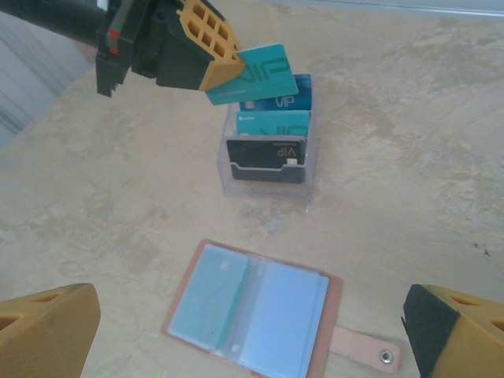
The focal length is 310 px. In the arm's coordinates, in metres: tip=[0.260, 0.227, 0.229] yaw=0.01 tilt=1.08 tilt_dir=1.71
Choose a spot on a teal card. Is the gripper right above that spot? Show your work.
Teal card: at (256, 72)
Where the gripper would land: (313, 363)
Offset right in the picture ≈ -0.012 m
Offset up in the picture ≈ 0.200 m
Picture right, in the arm's axes = (cos(yaw), sin(yaw)) = (cos(0.01), sin(0.01)) = (1.000, 0.010)
Picture up, in the arm's axes = (-sin(yaw), cos(yaw)) = (-0.010, 1.000)
Move = offset right × picture right + offset up × picture up = -0.012 × (1.000, 0.010) + 0.200 × (-0.010, 1.000) = (-0.014, 0.200) m
Target = tip + move = (0.260, 0.227) + (-0.014, 0.200) = (0.246, 0.427) m
Distance to move = √((-0.014)² + 0.200²) = 0.200 m
Lined up (within 0.02 m)? 0.200 ≥ 0.02, so no
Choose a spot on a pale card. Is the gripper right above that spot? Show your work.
Pale card: at (216, 293)
Where the gripper would land: (313, 363)
Offset right in the picture ≈ -0.089 m
Offset up in the picture ≈ 0.063 m
Picture right, in the arm's axes = (cos(yaw), sin(yaw)) = (cos(0.01), sin(0.01)) = (1.000, 0.010)
Picture up, in the arm's axes = (-sin(yaw), cos(yaw)) = (-0.010, 1.000)
Move = offset right × picture right + offset up × picture up = -0.089 × (1.000, 0.010) + 0.063 × (-0.010, 1.000) = (-0.090, 0.062) m
Target = tip + move = (0.260, 0.227) + (-0.090, 0.062) = (0.170, 0.289) m
Distance to move = √((-0.090)² + 0.062²) = 0.109 m
Lined up (within 0.02 m)? 0.109 ≥ 0.02, so no
